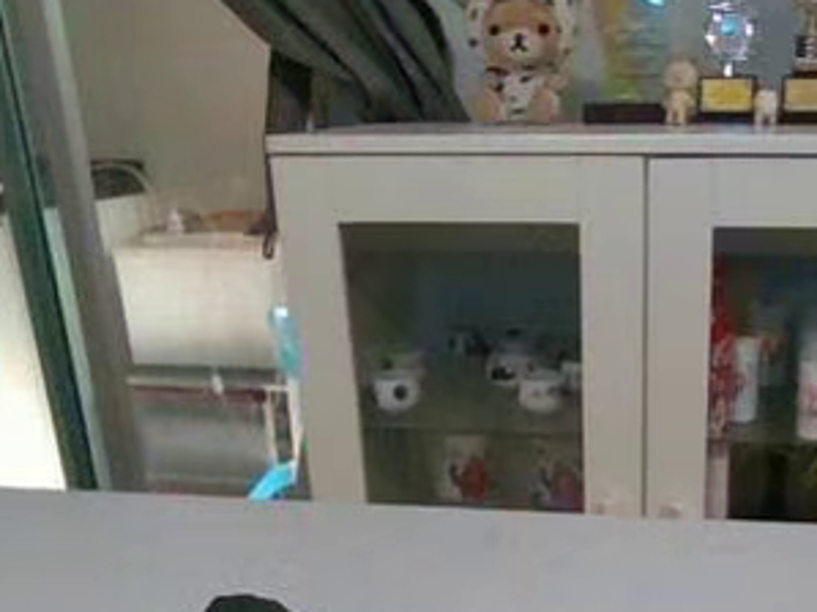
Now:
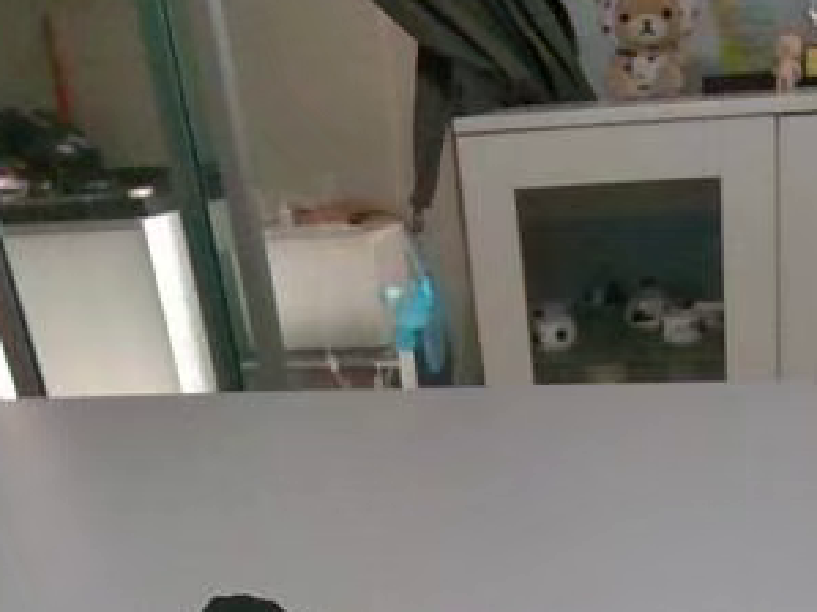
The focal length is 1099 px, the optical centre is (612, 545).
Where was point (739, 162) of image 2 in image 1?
[602, 209]
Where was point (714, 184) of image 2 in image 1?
[575, 232]
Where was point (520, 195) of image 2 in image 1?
[350, 231]
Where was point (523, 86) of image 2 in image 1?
[385, 100]
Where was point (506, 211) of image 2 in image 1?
[333, 250]
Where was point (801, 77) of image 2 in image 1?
[695, 112]
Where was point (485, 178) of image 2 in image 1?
[307, 210]
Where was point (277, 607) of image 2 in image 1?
on the gripper
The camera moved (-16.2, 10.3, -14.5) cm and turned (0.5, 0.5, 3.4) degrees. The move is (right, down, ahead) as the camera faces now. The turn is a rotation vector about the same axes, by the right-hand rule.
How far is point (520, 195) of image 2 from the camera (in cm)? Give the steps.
Match in image 1: (350, 231)
Lens distortion: small
Corrected for the turn = (350, 231) rotated by (-0.5, -0.5, -3.4) degrees = (323, 257)
Disparity in x = 323 - 520 = -197 px
Pixels from centre = 323 - 612 = -289 px
Depth = (focal length * move right - pixels from centre * move ahead) / disparity = (1099 * (-16.2) - (-289) * (-14.5)) / (-197) = (-17803.8 - 4190.5) / (-197) = -21994.3 / (-197) = 111.6 cm
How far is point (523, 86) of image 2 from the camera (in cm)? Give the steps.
Match in image 1: (385, 100)
Lens distortion: small
Corrected for the turn = (385, 100) rotated by (-0.5, -0.5, -3.4) degrees = (350, 125)
Disparity in x = 350 - 523 = -173 px
Pixels from centre = 350 - 612 = -262 px
Depth = (focal length * move right - pixels from centre * move ahead) / disparity = (1099 * (-16.2) - (-262) * (-14.5)) / (-173) = (-17803.8 - 3799) / (-173) = -21602.8 / (-173) = 124.9 cm
